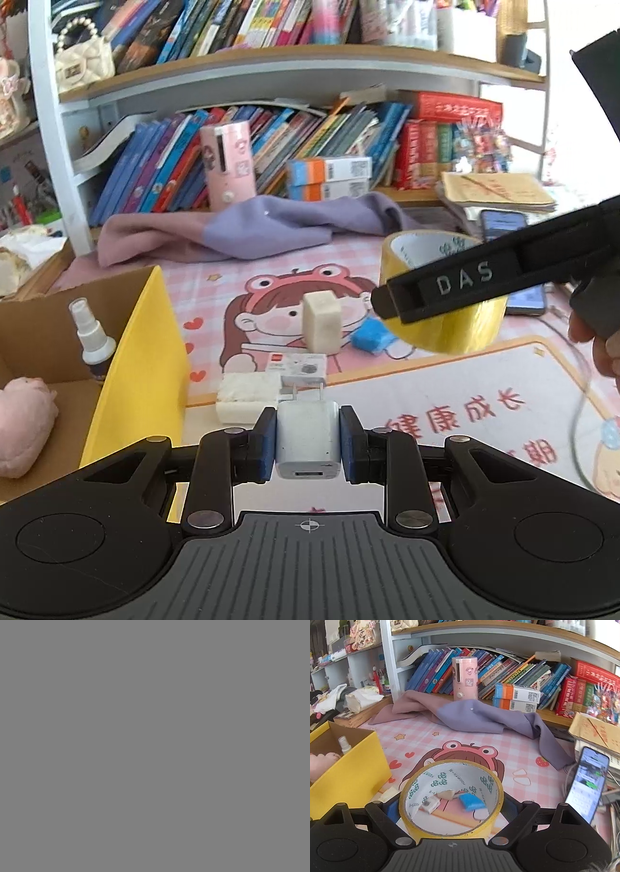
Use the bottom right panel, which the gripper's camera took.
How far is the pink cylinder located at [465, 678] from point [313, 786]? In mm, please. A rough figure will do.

473 mm

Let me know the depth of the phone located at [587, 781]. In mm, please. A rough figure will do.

246 mm

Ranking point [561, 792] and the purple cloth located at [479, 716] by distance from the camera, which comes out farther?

the purple cloth located at [479, 716]

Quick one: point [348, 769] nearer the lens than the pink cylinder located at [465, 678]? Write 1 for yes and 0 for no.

1

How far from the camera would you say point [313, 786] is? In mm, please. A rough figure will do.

153 mm

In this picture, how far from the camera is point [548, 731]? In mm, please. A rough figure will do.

407 mm

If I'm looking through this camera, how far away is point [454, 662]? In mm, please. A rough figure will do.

458 mm

